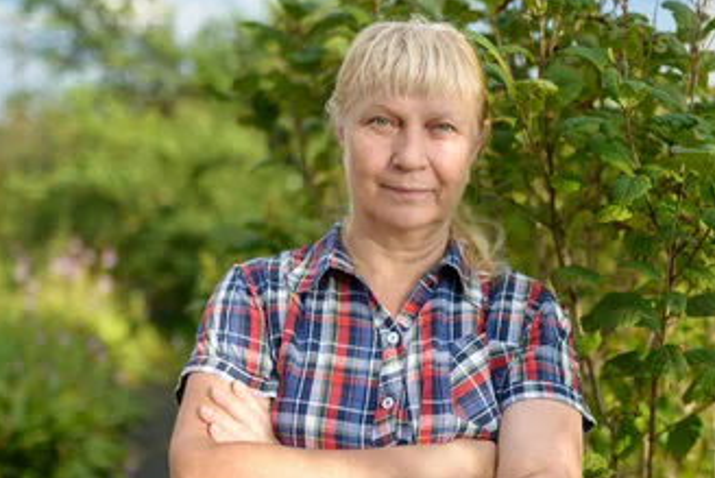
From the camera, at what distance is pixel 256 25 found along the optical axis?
2965 mm

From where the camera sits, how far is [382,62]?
6.80ft

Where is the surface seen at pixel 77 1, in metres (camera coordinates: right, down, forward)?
(-4.95, -4.21, 20.69)

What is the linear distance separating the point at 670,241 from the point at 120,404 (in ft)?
17.3

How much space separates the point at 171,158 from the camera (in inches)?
501

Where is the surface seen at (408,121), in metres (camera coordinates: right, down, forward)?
(0.10, -0.22, 2.08)

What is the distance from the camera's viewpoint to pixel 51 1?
20901 millimetres

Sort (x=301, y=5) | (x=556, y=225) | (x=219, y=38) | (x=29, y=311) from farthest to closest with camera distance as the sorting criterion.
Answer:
(x=219, y=38)
(x=29, y=311)
(x=301, y=5)
(x=556, y=225)

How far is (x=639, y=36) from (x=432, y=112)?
18.5 inches

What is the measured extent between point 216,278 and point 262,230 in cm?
98

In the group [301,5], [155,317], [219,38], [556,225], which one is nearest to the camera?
[556,225]

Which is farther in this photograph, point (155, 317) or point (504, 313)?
point (155, 317)

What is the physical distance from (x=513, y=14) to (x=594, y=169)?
44cm

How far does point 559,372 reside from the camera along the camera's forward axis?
2.04 metres

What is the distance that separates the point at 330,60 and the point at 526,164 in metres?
0.65

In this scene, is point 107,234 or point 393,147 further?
point 107,234

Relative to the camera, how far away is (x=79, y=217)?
1282 cm

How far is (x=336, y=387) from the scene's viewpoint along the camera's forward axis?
6.76 feet

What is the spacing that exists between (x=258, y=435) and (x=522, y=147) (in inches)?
36.1

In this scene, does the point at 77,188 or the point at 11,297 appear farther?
the point at 77,188

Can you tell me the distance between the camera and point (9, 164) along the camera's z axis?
1702 centimetres

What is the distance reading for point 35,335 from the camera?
7.23 meters

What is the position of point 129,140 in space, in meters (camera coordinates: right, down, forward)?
(-2.60, -1.11, 13.17)
